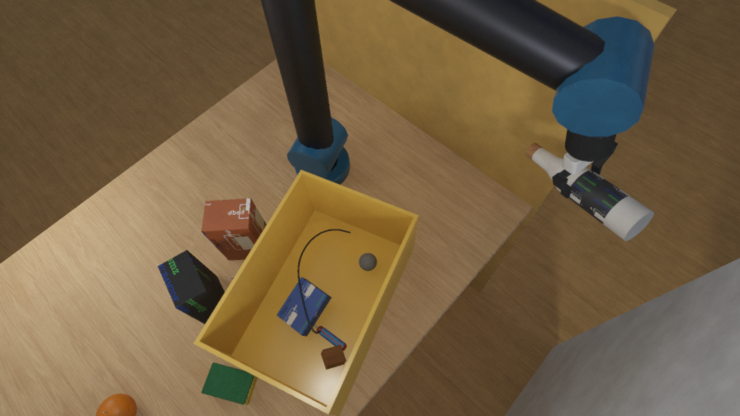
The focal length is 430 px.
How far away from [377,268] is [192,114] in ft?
5.134

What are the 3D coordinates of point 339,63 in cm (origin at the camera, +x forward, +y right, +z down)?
(118.6, -8.4, -40.0)

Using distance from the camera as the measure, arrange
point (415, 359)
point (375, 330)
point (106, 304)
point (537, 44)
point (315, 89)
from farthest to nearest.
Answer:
1. point (415, 359)
2. point (106, 304)
3. point (375, 330)
4. point (315, 89)
5. point (537, 44)

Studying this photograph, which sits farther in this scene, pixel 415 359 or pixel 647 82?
pixel 415 359

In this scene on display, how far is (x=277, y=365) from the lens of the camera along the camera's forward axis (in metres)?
0.866

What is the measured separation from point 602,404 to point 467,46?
0.714 metres

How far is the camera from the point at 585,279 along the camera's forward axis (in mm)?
1646

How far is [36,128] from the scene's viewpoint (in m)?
2.089

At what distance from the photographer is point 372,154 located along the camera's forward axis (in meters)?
1.093

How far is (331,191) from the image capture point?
0.888 meters

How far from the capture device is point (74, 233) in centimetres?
102.3

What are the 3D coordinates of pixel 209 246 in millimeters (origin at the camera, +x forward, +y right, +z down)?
(994, -374, 89)

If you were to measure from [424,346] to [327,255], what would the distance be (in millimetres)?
768

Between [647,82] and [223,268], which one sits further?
[223,268]

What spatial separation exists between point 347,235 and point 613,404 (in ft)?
1.989

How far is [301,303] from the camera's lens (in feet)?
2.887

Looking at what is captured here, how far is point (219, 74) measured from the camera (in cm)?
220.6
